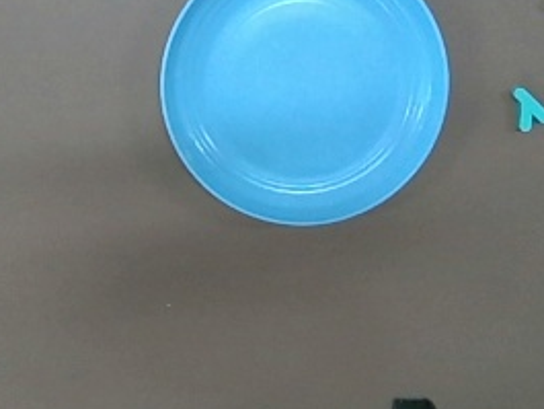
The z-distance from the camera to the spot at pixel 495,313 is 62.9 centimeters.
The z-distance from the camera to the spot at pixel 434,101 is 55.4 centimeters.
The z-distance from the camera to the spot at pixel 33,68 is 55.3 centimeters.
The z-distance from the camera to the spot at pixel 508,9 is 56.2 centimeters.
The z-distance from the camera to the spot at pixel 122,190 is 58.3 centimeters.
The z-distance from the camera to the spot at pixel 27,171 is 57.5 centimeters.
